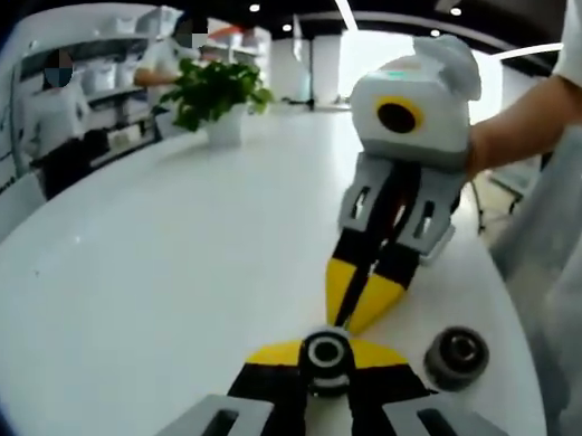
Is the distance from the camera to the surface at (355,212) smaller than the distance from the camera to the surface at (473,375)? No.
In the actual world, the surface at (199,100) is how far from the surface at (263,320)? 658 millimeters.
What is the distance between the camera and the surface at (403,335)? 133 millimeters.
